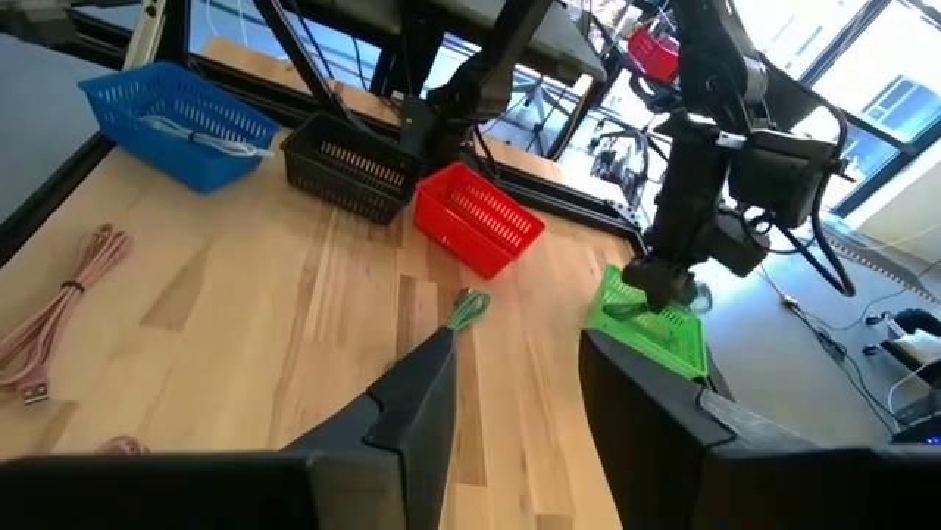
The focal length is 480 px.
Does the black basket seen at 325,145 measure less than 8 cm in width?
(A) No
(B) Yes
A
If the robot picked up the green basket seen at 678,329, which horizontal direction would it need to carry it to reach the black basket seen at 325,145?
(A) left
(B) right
A
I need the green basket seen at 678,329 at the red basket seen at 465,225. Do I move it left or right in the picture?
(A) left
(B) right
A
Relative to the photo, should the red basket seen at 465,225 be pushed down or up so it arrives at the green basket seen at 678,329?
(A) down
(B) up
A
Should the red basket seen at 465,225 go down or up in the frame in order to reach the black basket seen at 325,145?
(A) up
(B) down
A
